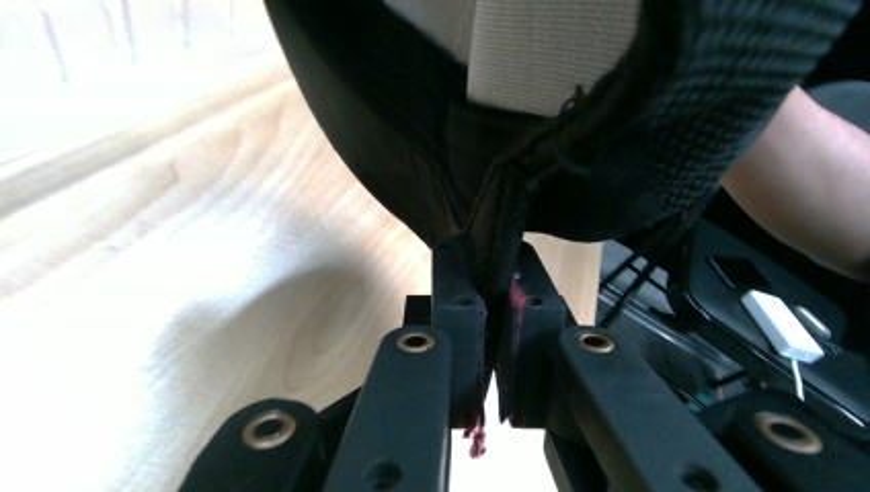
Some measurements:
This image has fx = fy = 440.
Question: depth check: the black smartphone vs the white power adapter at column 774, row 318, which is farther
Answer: The black smartphone.

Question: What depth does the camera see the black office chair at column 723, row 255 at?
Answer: 79.1 cm.

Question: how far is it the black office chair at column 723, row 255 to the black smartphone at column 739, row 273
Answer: 4.3 cm.

